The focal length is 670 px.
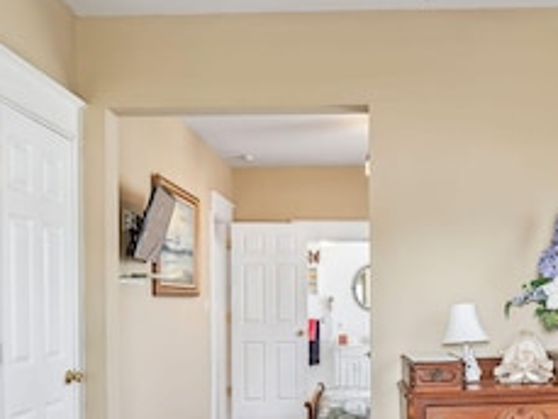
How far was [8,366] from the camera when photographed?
2.68m

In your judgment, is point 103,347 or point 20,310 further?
point 103,347

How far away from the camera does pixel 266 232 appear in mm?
6523

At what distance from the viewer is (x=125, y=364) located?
12.4 feet

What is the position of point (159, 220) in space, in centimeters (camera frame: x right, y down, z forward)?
(-68, 9, 406)

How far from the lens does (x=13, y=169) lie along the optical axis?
284cm

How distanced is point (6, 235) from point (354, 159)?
13.1ft

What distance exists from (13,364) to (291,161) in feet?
13.2

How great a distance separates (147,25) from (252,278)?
3.37 metres

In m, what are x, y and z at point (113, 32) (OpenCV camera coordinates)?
(-0.77, -0.83, 3.51)

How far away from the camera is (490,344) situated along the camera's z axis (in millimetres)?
3059

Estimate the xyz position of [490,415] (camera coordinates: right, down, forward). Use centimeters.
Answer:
(86, 83, 252)

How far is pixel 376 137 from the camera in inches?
128

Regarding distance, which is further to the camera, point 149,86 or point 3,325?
point 149,86

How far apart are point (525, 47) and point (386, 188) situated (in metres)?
0.95

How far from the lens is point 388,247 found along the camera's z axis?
317 centimetres

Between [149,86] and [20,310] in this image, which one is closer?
[20,310]

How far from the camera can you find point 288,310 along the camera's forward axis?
21.0 feet

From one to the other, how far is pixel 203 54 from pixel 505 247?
1729mm

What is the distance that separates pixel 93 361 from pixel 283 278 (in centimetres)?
327

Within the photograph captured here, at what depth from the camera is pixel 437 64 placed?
3259 millimetres
